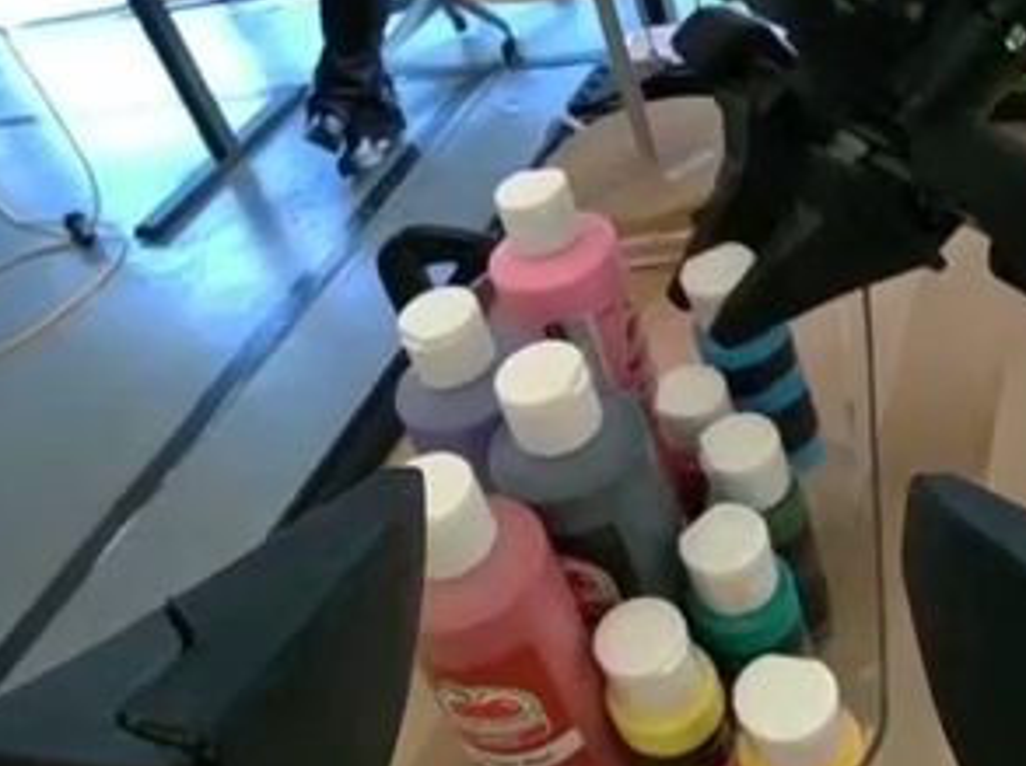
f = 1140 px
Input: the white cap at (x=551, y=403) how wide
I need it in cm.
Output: 2.6 cm
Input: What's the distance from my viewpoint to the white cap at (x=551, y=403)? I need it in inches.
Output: Approximately 12.5 in.
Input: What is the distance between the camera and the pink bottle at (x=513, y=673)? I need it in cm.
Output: Around 31.1 cm.
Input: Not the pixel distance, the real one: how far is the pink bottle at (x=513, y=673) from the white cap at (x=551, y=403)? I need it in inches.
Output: Just about 2.9 in.
